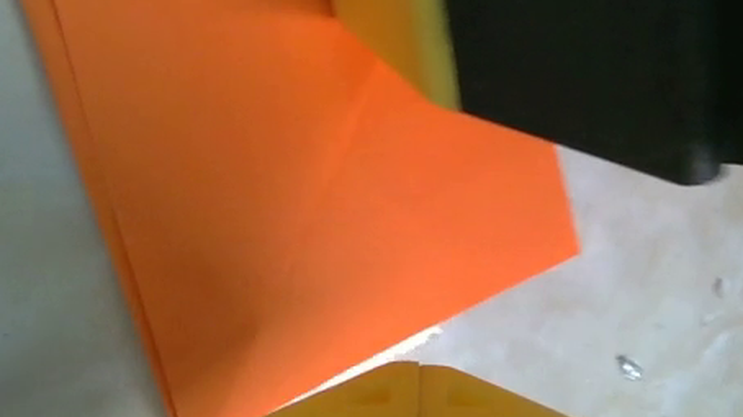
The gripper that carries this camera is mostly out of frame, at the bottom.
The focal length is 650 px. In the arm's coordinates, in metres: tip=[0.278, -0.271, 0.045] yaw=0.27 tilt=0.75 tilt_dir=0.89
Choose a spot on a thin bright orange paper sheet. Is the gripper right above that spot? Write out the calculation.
Thin bright orange paper sheet: at (300, 215)
Going straight down, the gripper lands at: (315, 340)
Offset right in the image ≈ -0.003 m
Offset up in the image ≈ 0.024 m
Image right, in the arm's axes = (cos(yaw), sin(yaw)) = (cos(0.27), sin(0.27)) = (0.964, 0.267)
Image up, in the arm's axes = (-sin(yaw), cos(yaw)) = (-0.267, 0.964)
Move = offset right × image right + offset up × image up = -0.003 × (0.964, 0.267) + 0.024 × (-0.267, 0.964) = (-0.009, 0.022) m
Target = tip + move = (0.278, -0.271) + (-0.009, 0.022) = (0.269, -0.249) m
Distance to move = √((-0.009)² + 0.022²) = 0.024 m
Lined up (within 0.02 m)? 0.024 ≥ 0.02, so no
